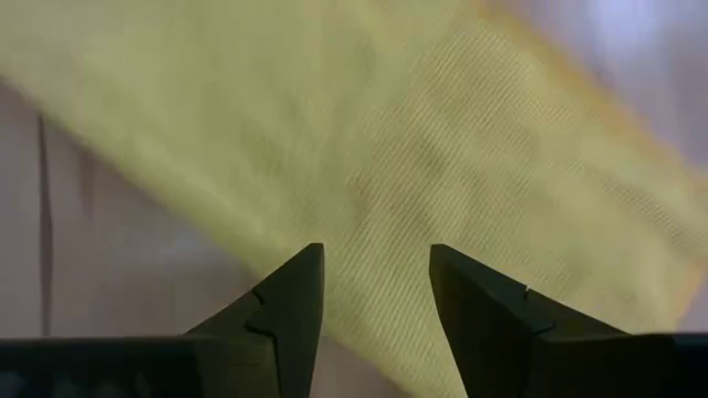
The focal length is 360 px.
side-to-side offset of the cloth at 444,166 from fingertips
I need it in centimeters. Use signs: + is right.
2.7

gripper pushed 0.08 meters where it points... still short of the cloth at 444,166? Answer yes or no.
no

